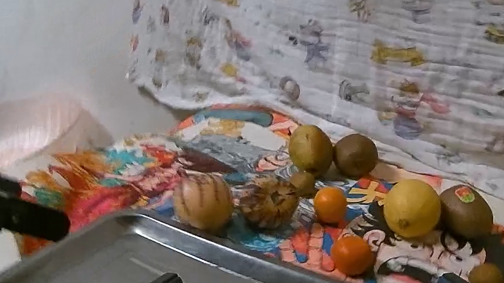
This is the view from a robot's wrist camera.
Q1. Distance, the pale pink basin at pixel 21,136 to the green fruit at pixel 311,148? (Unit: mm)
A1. 1072

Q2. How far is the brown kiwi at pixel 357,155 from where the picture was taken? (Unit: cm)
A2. 47

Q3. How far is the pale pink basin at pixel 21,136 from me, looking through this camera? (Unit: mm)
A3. 988

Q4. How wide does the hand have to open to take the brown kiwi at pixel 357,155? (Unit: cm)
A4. 6

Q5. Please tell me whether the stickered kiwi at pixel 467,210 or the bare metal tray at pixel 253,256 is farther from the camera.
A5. stickered kiwi

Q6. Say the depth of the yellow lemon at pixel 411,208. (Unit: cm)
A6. 35

